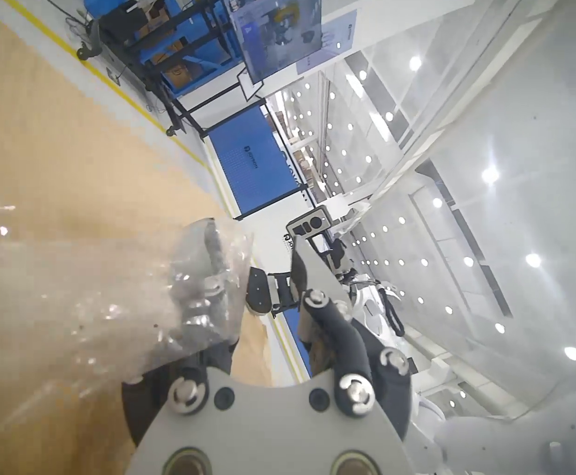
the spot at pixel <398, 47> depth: 3.98 m
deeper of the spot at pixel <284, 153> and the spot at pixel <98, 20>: the spot at pixel <284, 153>
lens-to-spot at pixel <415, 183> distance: 5.47 m
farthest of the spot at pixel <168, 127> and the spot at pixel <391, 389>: the spot at pixel <168, 127>
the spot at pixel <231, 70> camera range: 2.57 m
